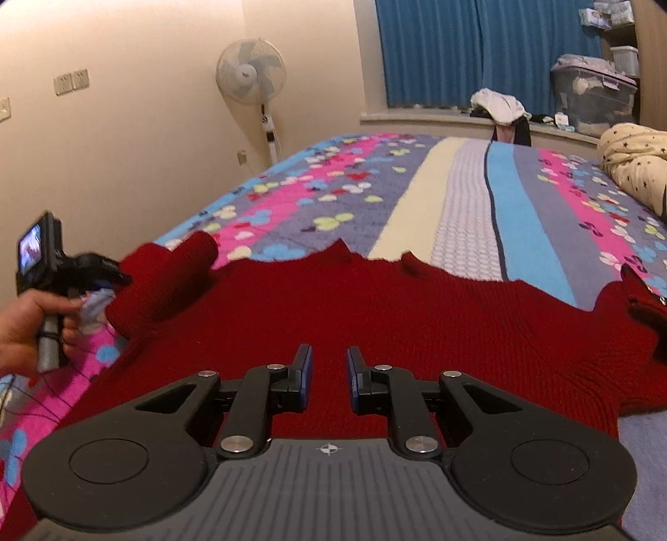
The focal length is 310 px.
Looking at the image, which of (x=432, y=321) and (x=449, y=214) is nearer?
(x=432, y=321)

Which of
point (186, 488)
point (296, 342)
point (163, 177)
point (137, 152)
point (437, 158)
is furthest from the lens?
point (163, 177)

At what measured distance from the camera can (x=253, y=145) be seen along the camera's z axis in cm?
202.4

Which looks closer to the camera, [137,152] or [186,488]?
[186,488]

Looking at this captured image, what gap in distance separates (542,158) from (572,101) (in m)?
1.059

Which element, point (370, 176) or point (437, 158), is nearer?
point (370, 176)

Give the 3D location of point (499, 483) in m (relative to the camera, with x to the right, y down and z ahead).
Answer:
(0.030, 0.038, 0.040)

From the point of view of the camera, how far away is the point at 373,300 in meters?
0.340

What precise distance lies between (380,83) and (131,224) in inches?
77.15

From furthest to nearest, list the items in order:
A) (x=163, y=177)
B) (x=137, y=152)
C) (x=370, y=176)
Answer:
(x=163, y=177) → (x=137, y=152) → (x=370, y=176)

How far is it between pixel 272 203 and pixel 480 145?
37.01 inches

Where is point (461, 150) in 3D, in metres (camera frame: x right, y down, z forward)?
(0.467, -0.440, 1.025)

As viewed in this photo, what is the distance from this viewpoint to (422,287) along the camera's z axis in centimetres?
34.8

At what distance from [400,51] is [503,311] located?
2485 millimetres

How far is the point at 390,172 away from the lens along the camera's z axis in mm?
820

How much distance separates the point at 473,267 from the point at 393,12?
249.6 centimetres

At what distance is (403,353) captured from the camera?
10.63 inches

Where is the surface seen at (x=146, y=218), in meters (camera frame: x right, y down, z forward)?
(-0.937, -0.266, 1.365)

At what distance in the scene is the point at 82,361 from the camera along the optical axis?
0.981ft

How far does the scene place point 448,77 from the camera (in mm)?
1972

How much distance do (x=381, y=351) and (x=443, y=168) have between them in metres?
0.726

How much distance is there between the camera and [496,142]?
1180 mm

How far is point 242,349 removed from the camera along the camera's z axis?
0.289m
